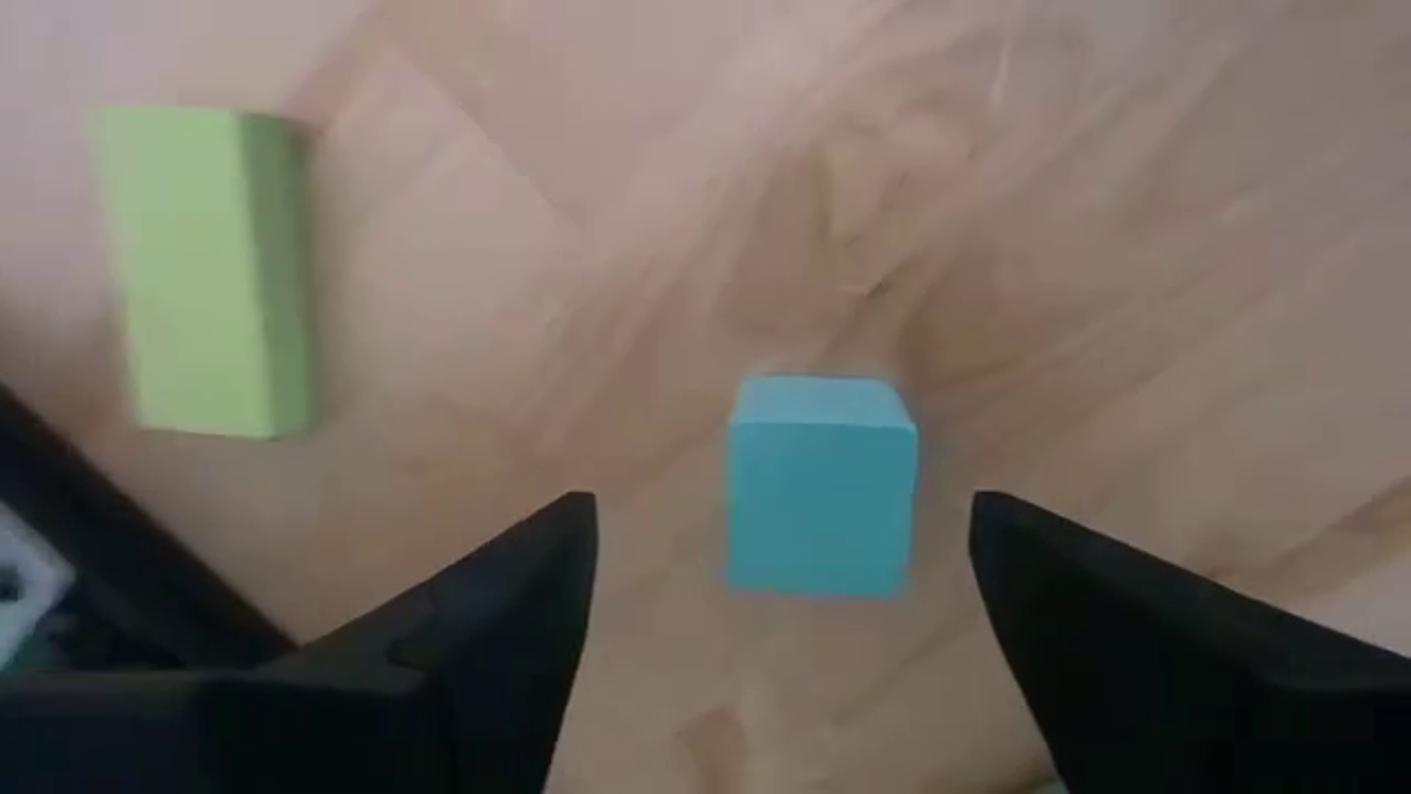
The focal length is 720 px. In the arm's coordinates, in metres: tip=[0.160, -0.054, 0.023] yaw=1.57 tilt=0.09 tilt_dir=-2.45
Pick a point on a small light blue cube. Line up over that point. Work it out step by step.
Small light blue cube: pixel (821, 484)
Where the gripper would land: (776, 513)
Error right in the image ~ 0.007 m
Error up in the image ~ 0.005 m
Image right, in the arm's axes = (cos(yaw), sin(yaw)) = (cos(1.57), sin(1.57)) = (0.001, 1.000)
Image up, in the arm's axes = (-sin(yaw), cos(yaw)) = (-1.000, 0.001)
Move = error right * image right + error up * image up = 0.007 * (0.001, 1.000) + 0.005 * (-1.000, 0.001) = (-0.005, 0.007) m
Target = tip + move = (0.160, -0.054) + (-0.005, 0.007) = (0.155, -0.047) m
Length of the move = sqrt((-0.005)**2 + 0.007**2) = 0.009 m
Lined up already (within 0.02 m)? 0.009 < 0.02, so yes
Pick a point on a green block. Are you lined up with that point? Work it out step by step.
Green block: pixel (203, 270)
Where the gripper would land: (776, 513)
Error right in the image ~ -0.106 m
Error up in the image ~ 0.037 m
Image right, in the arm's axes = (cos(yaw), sin(yaw)) = (cos(1.57), sin(1.57)) = (0.001, 1.000)
Image up, in the arm's axes = (-sin(yaw), cos(yaw)) = (-1.000, 0.001)
Move = error right * image right + error up * image up = -0.106 * (0.001, 1.000) + 0.037 * (-1.000, 0.001) = (-0.037, -0.106) m
Target = tip + move = (0.160, -0.054) + (-0.037, -0.106) = (0.123, -0.160) m
Length of the move = sqrt((-0.037)**2 + (-0.106)**2) = 0.112 m
Lined up (within 0.02 m)? 0.112 >= 0.02, so no
